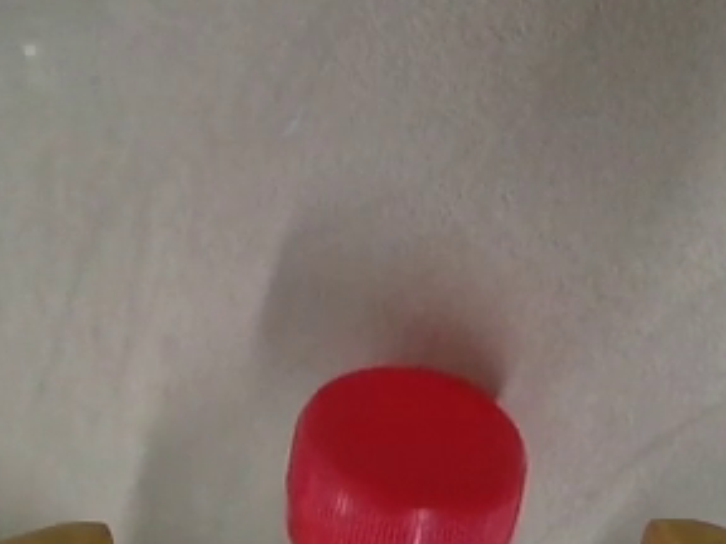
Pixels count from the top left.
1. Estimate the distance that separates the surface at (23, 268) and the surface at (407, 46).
84 millimetres.
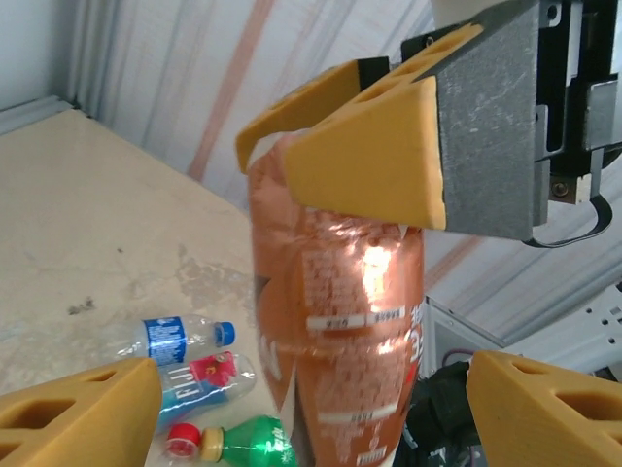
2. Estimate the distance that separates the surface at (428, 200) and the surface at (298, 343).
57 millimetres.
